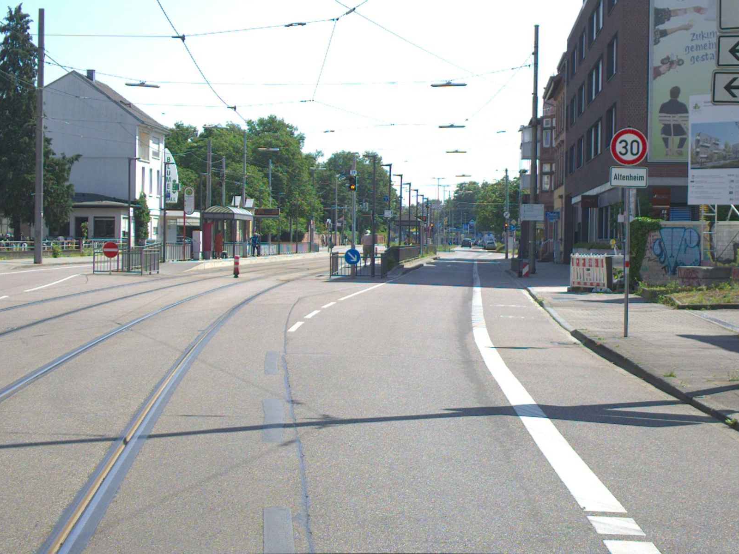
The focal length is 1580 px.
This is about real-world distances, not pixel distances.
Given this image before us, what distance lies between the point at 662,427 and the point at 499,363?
6.84m

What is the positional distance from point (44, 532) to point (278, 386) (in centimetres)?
823

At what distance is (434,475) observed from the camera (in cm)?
1033

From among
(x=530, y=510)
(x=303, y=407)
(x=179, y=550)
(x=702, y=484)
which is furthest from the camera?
(x=303, y=407)

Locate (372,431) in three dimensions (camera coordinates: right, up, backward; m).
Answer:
(0.03, -1.22, -12.51)

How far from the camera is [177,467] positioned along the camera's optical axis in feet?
34.1

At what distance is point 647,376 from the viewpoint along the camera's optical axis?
19276 mm

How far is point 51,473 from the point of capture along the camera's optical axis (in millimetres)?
10033

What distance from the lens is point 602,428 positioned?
13.3m

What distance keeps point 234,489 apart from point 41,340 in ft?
43.5

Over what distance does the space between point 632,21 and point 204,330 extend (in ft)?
141

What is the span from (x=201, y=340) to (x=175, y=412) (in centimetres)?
925

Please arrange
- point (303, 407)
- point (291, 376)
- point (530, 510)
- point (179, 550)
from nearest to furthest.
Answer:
point (179, 550) → point (530, 510) → point (303, 407) → point (291, 376)

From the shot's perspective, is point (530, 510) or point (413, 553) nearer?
point (413, 553)

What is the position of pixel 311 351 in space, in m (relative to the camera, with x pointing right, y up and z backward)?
(-0.78, -1.00, -21.39)

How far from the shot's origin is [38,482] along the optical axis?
965 centimetres

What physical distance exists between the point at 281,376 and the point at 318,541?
9408 millimetres

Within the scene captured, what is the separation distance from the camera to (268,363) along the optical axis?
61.9ft

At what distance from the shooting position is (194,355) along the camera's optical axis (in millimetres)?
20161

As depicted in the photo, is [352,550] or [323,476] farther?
[323,476]

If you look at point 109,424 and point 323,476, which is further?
point 109,424

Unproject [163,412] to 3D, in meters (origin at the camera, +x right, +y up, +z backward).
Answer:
(-1.83, -1.20, -14.11)

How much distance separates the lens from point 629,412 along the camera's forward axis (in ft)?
48.5
